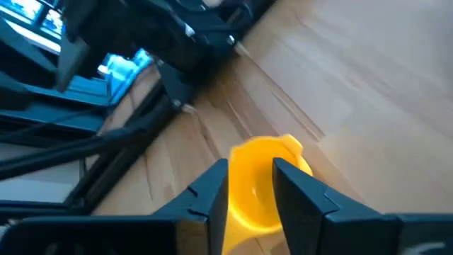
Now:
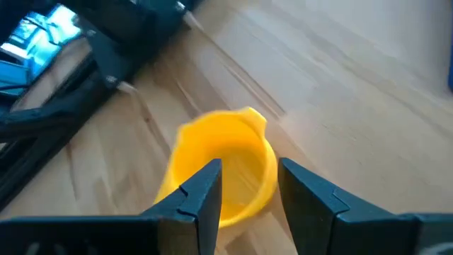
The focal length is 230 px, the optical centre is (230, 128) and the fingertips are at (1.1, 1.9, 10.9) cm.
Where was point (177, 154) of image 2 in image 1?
[230, 171]
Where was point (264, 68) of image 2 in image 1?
[305, 93]
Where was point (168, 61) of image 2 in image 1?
[221, 85]
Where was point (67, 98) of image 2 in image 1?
[143, 118]
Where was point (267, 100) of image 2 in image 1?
[307, 123]
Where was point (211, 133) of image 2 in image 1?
[257, 153]
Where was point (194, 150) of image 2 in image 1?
[243, 168]
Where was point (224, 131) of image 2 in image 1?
[268, 152]
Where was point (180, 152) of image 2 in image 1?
[232, 170]
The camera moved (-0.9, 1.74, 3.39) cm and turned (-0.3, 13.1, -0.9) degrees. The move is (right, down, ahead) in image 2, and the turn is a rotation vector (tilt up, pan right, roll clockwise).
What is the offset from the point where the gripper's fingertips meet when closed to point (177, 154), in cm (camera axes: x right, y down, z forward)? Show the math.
Match in image 1: (230, 171)
Lens distortion: small
With the camera's turn undone = (230, 171) rotated by (0.3, -13.1, 0.9) degrees = (176, 170)
Parallax in y = 170 - 154 = 16 px
Pixels from centre = 170 - 128 = 42 px
Depth = (focal length * move down - pixels from centre * move ahead) / parallax = (230 * 1.74 - 42 * 3.39) / 16 = (400.2 - 142.38) / 16 = 257.82 / 16 = 16.1 cm
Right of the camera = (x - centre x) * depth / focal length = (177 - 230) * 16.1 / 230 = -3.7 cm
Down from the camera = (y - centre y) * depth / focal length = (154 - 128) * 16.1 / 230 = 1.8 cm
Offset = (right, down, depth) - fingertips = (-3.7, 1.8, 16.1) - (1.1, 1.9, 10.9) = (-4.8, -0.1, 5.2) cm
Is that point where the fingertips would close? no
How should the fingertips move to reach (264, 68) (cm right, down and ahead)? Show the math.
Match in image 1: (305, 93)
Lens distortion: small
With the camera's turn undone = (305, 93) rotated by (0.3, -13.1, 0.9) degrees = (251, 94)
Parallax in y = 94 - 68 = 26 px
Pixels from centre = 94 - 128 = -34 px
Depth = (focal length * move down - pixels from centre * move ahead) / parallax = (230 * 1.74 - (-34) * 3.39) / 26 = (400.2 - (-115.26)) / 26 = 515.46 / 26 = 19.8 cm
Right of the camera = (x - centre x) * depth / focal length = (264 - 230) * 19.8 / 230 = 2.9 cm
Down from the camera = (y - centre y) * depth / focal length = (68 - 128) * 19.8 / 230 = -5.2 cm
Offset = (right, down, depth) - fingertips = (2.9, -5.2, 19.8) - (1.1, 1.9, 10.9) = (1.8, -7.1, 8.9) cm
Is that point where the fingertips would close? no
